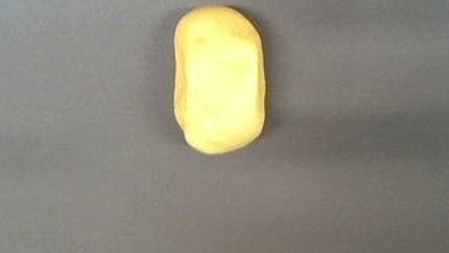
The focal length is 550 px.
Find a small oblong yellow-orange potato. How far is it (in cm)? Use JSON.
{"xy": [219, 82], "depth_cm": 30.7}
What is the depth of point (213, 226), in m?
0.382
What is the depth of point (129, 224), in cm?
38.2
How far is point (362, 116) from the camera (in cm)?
36.4
